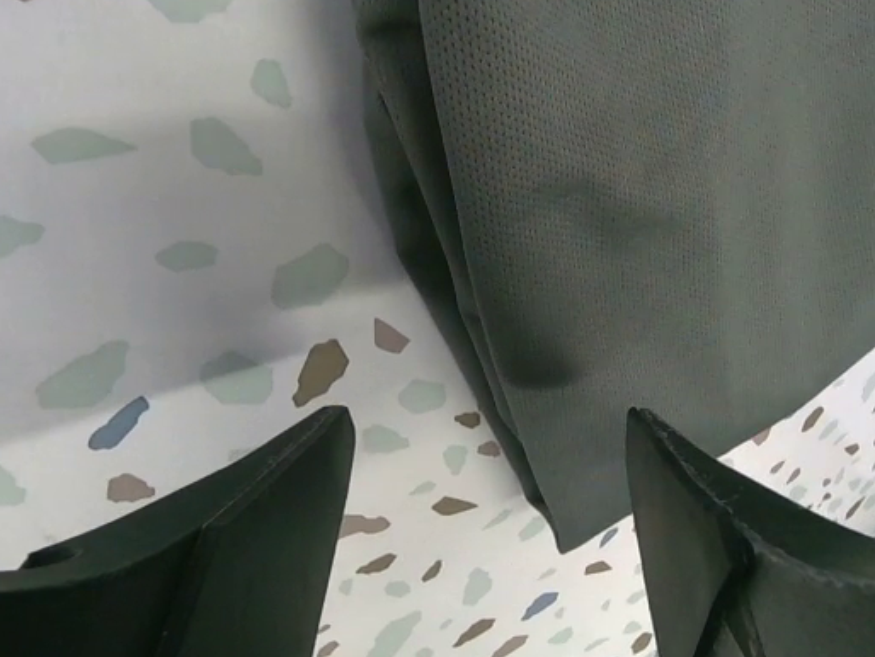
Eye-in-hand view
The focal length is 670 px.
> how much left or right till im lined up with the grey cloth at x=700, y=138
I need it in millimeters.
It comes to 52 millimeters right.
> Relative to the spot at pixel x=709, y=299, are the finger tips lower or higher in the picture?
In the picture, the finger tips appear lower than the spot at pixel x=709, y=299.
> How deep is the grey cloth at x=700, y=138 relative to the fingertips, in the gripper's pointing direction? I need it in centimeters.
That'd be 6.0 centimeters.
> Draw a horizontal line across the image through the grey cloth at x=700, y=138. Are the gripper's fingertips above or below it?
The gripper's fingertips appear below the grey cloth at x=700, y=138 in the image.
